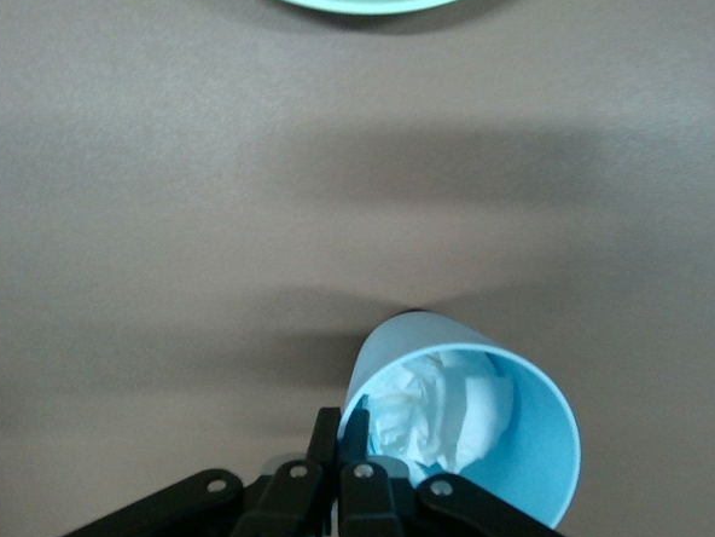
How far off is the cup wall at x=540, y=446 from whoever took this picture? Reply in plain English. It may not be in the frame, in which case answer 'None'.
Answer:
The camera is 0.165 m from the cup wall at x=540, y=446.
